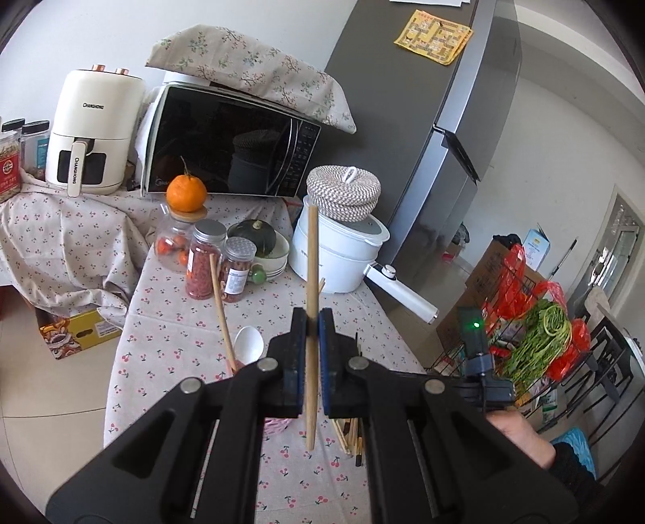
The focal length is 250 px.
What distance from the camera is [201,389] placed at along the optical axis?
0.06 metres

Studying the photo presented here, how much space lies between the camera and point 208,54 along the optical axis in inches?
13.06

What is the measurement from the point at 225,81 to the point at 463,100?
62.9cm

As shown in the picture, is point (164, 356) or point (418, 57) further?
point (418, 57)

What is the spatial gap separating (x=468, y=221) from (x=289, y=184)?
2.60m

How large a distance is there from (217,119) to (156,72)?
0.39 metres

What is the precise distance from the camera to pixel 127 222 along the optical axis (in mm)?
456

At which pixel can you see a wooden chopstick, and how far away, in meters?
[311,258], 0.152 meters

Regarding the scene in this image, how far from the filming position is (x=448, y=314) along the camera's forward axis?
118.3cm

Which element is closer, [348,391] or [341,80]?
[348,391]

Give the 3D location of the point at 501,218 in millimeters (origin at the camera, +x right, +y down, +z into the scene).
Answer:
(2150, -400, 2191)

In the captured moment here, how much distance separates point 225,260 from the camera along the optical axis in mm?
428

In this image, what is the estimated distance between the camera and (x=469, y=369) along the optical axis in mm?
186

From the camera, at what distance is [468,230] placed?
8.161 feet

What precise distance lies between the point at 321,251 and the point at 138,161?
0.53 m

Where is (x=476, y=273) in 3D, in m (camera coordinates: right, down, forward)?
(0.843, 0.104, 1.063)

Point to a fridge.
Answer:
(423, 120)

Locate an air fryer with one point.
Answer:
(93, 133)

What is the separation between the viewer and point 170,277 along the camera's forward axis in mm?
449

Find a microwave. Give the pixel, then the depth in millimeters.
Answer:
[229,141], 522 millimeters

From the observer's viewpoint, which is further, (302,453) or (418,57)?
(418,57)
